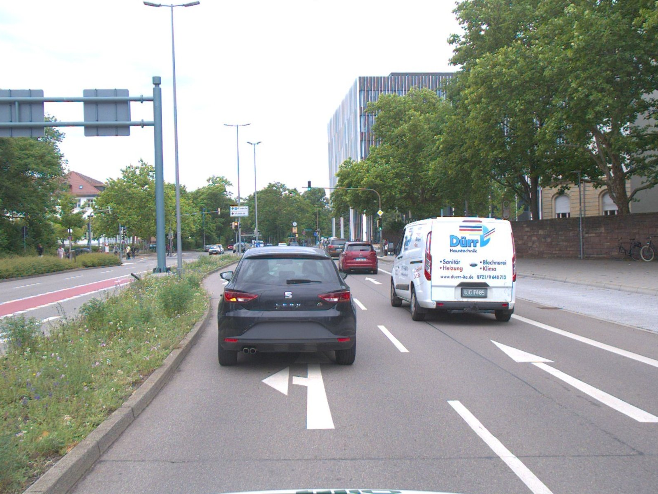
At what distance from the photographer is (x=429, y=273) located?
1228 cm

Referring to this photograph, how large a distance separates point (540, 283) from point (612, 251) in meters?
11.8

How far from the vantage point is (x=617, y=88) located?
28123mm

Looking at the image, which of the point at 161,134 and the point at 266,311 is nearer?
the point at 266,311

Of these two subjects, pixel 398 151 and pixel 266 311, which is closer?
pixel 266 311

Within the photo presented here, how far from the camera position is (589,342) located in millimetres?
10441

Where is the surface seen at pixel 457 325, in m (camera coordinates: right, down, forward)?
(2.42, 1.40, 12.56)

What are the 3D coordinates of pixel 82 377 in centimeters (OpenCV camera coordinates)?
(-234, 118, 626)

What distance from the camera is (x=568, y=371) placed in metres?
8.03

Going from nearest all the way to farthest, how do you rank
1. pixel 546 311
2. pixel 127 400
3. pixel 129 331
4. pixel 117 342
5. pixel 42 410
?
1. pixel 42 410
2. pixel 127 400
3. pixel 117 342
4. pixel 129 331
5. pixel 546 311

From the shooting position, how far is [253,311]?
7.29m

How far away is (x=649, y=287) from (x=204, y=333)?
1287 cm

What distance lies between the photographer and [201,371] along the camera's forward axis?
315 inches

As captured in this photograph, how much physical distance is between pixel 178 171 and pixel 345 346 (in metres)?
25.4

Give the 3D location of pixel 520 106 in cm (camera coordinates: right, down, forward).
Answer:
(835, -585, 2915)

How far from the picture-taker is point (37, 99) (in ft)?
84.3

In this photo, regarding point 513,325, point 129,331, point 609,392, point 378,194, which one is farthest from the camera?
point 378,194

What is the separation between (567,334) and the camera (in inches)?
450

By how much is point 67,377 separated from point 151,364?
3.10 ft

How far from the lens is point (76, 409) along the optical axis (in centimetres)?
531

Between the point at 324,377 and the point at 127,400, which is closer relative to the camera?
the point at 127,400

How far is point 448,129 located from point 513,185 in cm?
1369

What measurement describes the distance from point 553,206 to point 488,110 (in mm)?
36370
